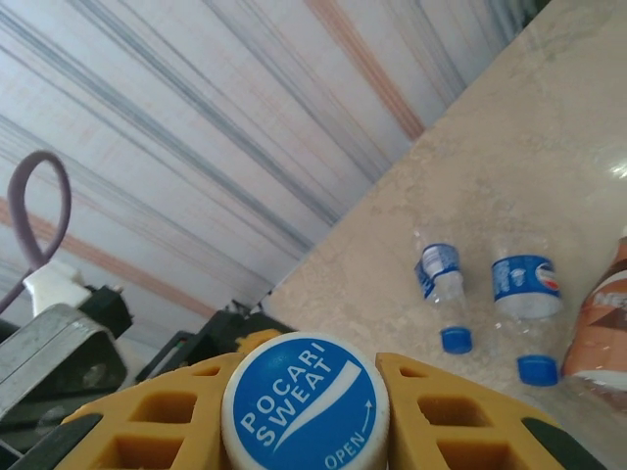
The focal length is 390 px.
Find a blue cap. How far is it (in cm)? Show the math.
Pixel: (536, 367)
Opposite edges: (538, 354), (538, 386)
Span in pixels = 386 - 354 = 32 px
Real span ≈ 2.8 cm
Depth = focal length × real span / span in pixels = 390 × 2.8 / 32 = 34.1 cm
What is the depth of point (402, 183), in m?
0.615
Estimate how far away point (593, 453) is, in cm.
30.9
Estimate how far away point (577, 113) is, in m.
0.475
